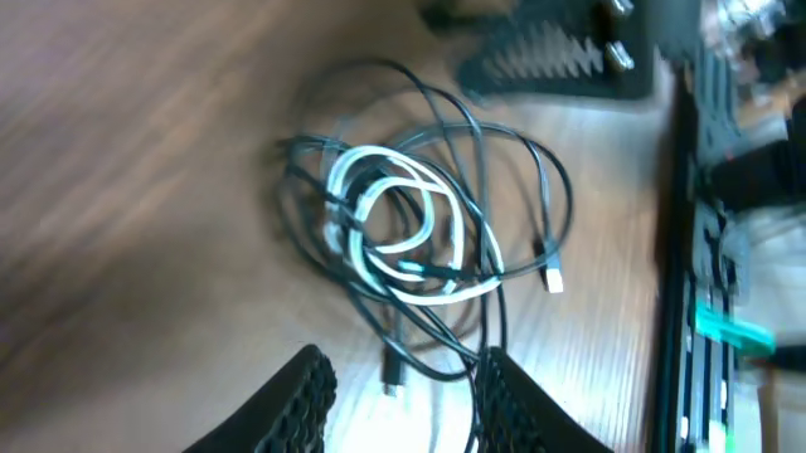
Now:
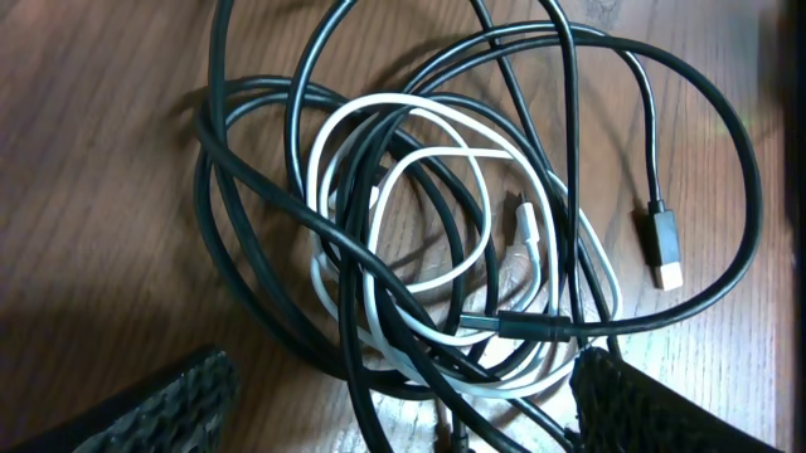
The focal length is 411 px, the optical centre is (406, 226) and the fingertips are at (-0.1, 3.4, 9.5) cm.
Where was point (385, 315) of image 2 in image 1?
[366, 257]
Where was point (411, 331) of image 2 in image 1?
[379, 269]
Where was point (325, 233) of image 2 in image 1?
[339, 208]
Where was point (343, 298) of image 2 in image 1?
[343, 241]
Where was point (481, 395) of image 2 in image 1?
[410, 302]
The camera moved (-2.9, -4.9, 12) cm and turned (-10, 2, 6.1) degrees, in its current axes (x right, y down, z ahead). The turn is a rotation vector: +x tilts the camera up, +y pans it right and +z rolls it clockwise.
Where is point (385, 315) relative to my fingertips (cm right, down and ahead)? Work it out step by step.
Match in image 1: (366, 257)
Lens distortion: small
With the camera's turn undone = (366, 257) rotated by (10, -2, -6.1) degrees = (351, 190)
Shift in y = 190 - 315 = -125 px
Pixels from centre = 190 - 226 = -36 px
Depth = (focal length * move down - pixels from centre * move ahead) / shift = (411 * (-4.9) - (-36) * 12) / (-125) = (-2013.9 - (-432)) / (-125) = -1581.9 / (-125) = 12.7 cm
Right of the camera = (x - centre x) * depth / focal length = (385 - 406) * 12.7 / 411 = -0.6 cm
Down from the camera = (y - centre y) * depth / focal length = (315 - 226) * 12.7 / 411 = 2.8 cm
Offset = (right, down, depth) - fingertips = (-0.6, 2.8, 12.7) - (-0.1, 3.4, 9.5) = (-0.5, -0.6, 3.2) cm
If I closed now, would that point be between the fingertips? no
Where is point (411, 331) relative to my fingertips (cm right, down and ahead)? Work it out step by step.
Match in image 1: (379, 269)
Lens distortion: small
With the camera's turn undone = (379, 269) rotated by (10, -2, -6.1) degrees = (366, 201)
Shift in y = 201 - 331 = -130 px
Pixels from centre = 201 - 226 = -25 px
Depth = (focal length * move down - pixels from centre * move ahead) / shift = (411 * (-4.9) - (-25) * 12) / (-130) = (-2013.9 - (-300)) / (-130) = -1713.9 / (-130) = 13.2 cm
Right of the camera = (x - centre x) * depth / focal length = (411 - 406) * 13.2 / 411 = 0.2 cm
Down from the camera = (y - centre y) * depth / focal length = (331 - 226) * 13.2 / 411 = 3.4 cm
Offset = (right, down, depth) - fingertips = (0.2, 3.4, 13.2) - (-0.1, 3.4, 9.5) = (0.3, 0.0, 3.7) cm
If I closed now, would that point be between the fingertips? no
